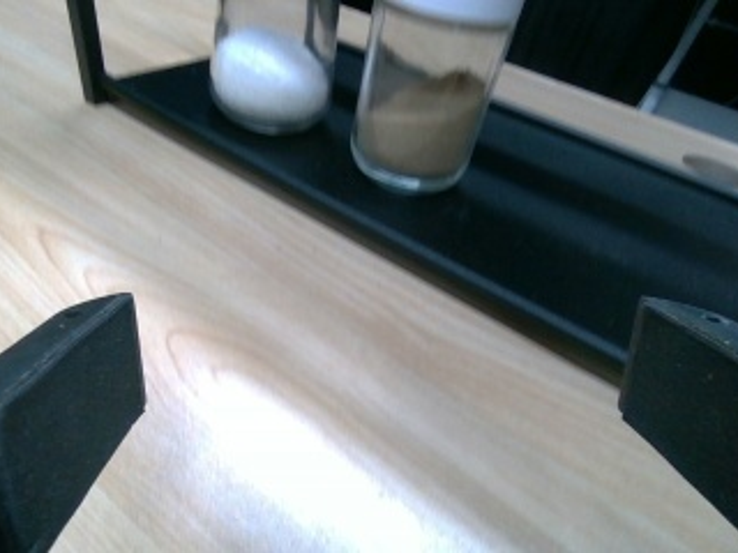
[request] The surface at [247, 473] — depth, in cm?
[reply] 13.3 centimetres
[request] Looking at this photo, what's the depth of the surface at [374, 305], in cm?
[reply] 19.5 centimetres
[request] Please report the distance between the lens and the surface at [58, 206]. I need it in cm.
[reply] 20.1 centimetres
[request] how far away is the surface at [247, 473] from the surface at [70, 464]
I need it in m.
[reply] 0.072 metres
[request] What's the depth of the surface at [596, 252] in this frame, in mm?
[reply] 238 millimetres
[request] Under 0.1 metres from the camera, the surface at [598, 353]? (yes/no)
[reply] no
